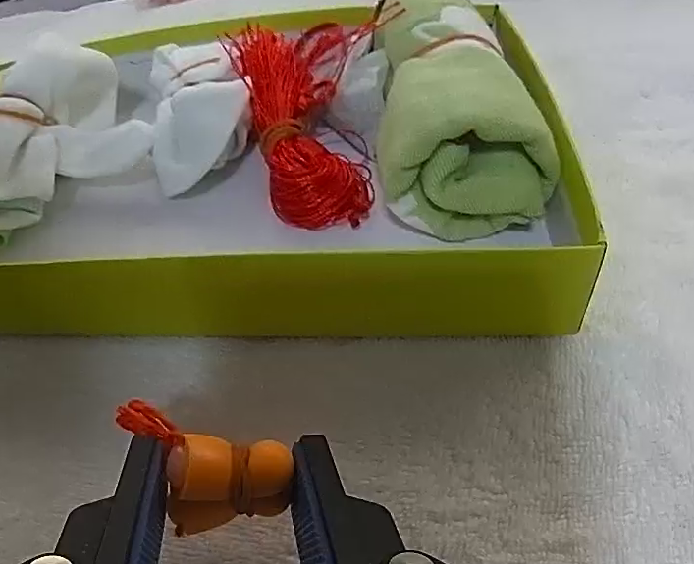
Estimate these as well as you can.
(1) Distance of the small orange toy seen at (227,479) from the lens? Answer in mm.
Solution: 105 millimetres.
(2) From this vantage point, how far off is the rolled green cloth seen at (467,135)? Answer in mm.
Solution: About 161 millimetres from the camera.
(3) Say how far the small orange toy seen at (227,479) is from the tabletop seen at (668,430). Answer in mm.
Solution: Somewhere around 111 millimetres.
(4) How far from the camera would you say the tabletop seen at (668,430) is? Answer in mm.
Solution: Looks like 137 millimetres.
